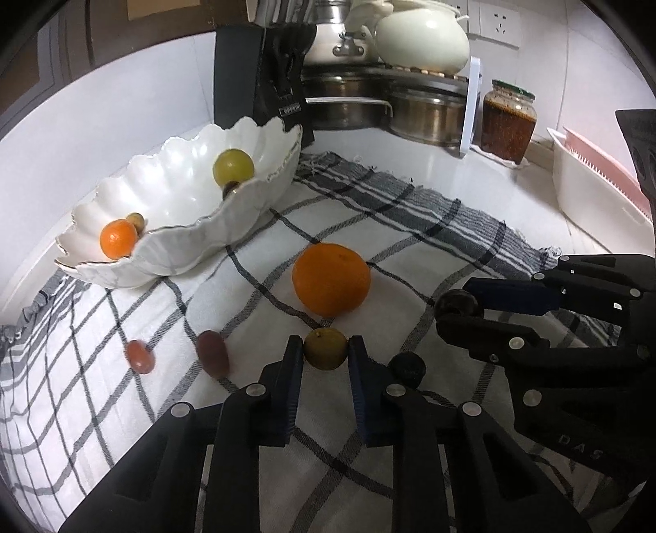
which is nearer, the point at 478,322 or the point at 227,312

That's the point at 478,322.

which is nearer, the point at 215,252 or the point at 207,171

That's the point at 215,252.

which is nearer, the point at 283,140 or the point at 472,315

That's the point at 472,315.

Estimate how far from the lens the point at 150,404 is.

Its depth is about 116 mm.

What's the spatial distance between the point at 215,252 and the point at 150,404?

Around 127 mm.

